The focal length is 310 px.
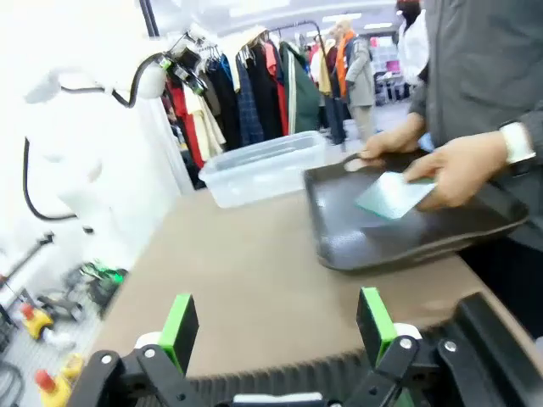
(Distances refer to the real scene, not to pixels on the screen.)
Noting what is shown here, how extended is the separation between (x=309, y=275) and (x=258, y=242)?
0.528 ft

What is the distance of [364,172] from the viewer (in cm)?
61.1

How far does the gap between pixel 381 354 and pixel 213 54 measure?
2.089 metres

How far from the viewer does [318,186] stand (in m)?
0.612

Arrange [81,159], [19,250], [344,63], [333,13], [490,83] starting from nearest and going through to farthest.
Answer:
[490,83], [81,159], [19,250], [344,63], [333,13]

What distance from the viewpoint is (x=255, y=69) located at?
176.6 cm

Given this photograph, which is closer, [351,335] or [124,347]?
[351,335]

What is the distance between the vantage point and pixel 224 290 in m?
0.477

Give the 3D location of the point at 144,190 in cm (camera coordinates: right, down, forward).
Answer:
(-86.7, -14.0, 195.9)

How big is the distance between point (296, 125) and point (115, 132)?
1.174 m

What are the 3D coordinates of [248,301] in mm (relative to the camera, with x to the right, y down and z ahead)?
(-35, 133, 436)

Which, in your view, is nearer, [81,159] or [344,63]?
[81,159]

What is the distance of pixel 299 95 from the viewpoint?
1.729m

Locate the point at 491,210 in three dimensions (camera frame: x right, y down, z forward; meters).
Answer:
(0.335, 0.000, 0.383)

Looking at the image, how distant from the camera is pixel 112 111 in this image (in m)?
1.734

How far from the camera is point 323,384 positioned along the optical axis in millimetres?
259

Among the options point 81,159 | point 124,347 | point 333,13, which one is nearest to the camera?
point 124,347

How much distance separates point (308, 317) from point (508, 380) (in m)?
0.255

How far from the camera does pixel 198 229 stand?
2.357 feet

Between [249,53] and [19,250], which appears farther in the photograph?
[249,53]

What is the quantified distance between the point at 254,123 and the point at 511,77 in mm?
1666

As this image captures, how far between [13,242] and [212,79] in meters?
1.513

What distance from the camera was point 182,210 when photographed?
87.3 centimetres
